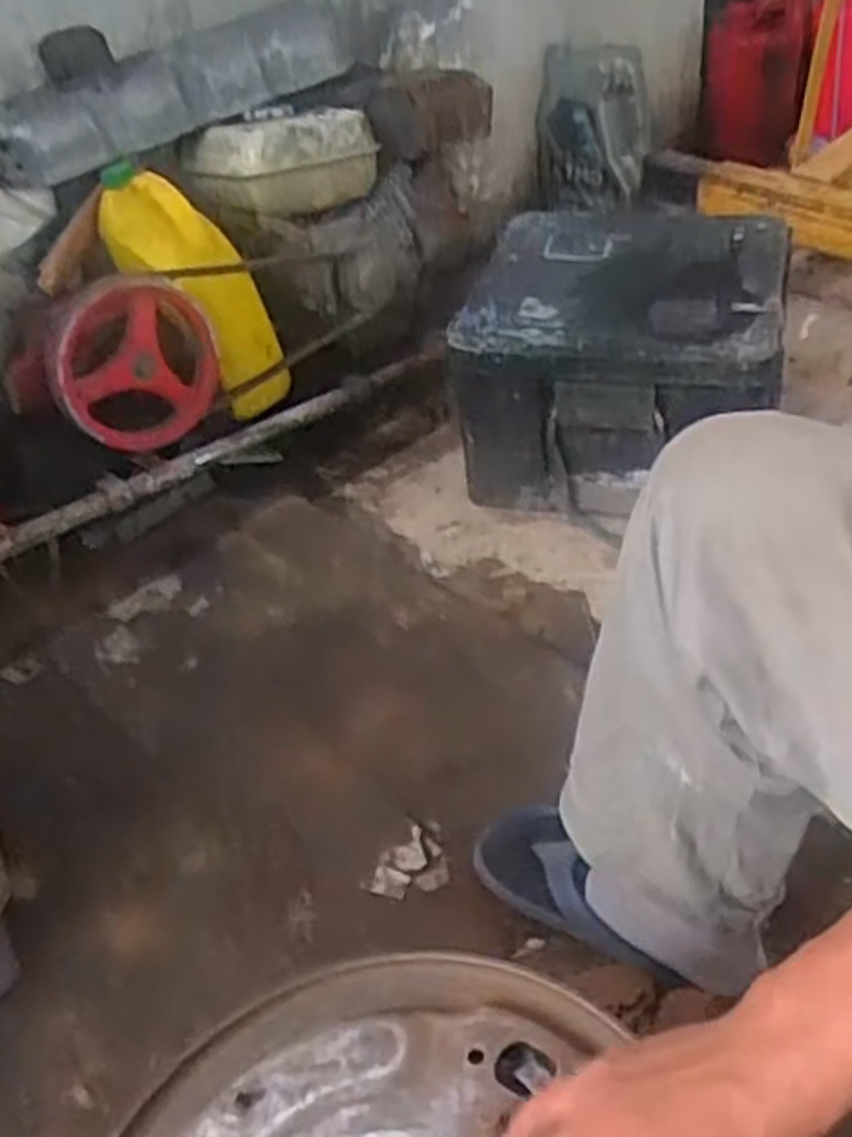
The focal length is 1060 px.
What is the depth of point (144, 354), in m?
1.159
